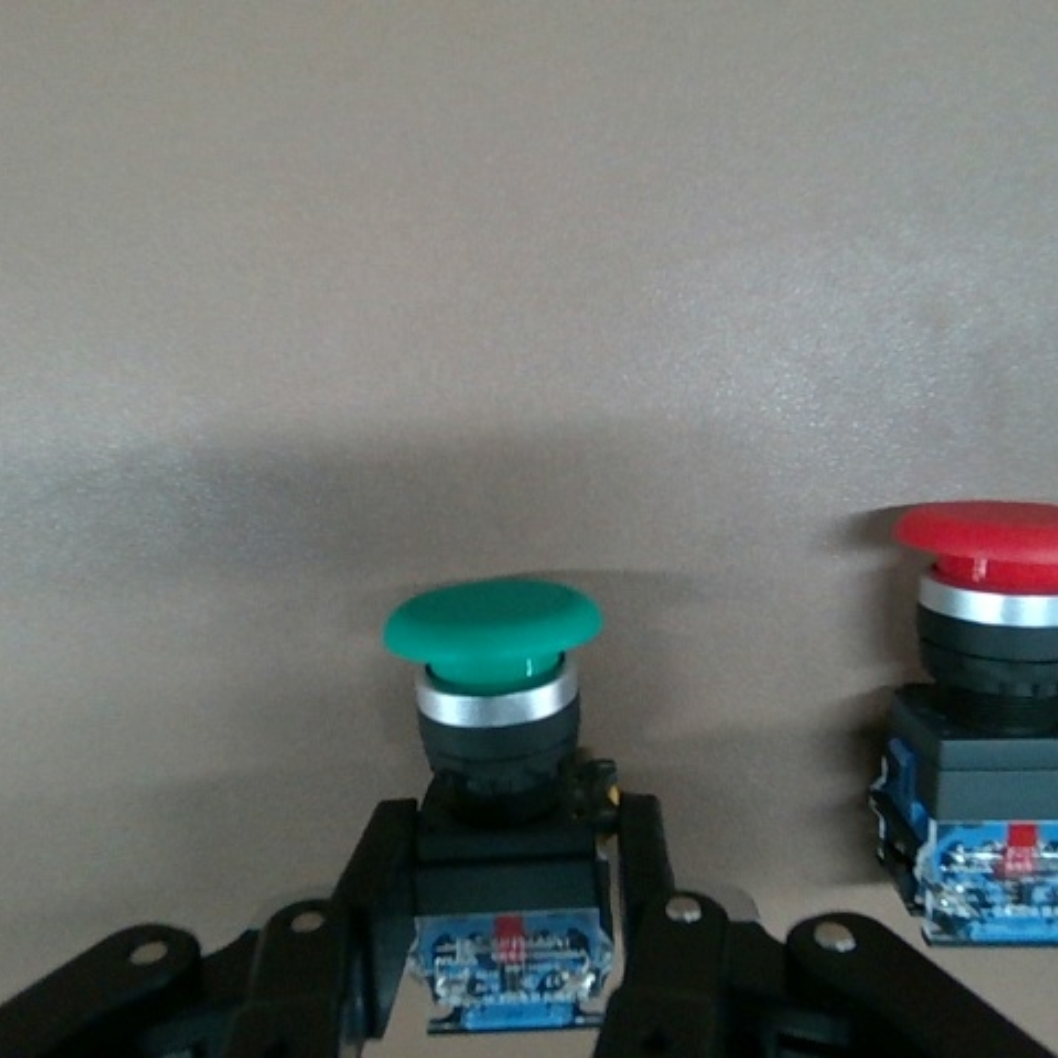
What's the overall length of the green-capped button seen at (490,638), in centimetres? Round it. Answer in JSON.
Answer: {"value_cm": 4}
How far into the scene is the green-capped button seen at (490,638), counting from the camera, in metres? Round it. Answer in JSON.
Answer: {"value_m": 0.15}
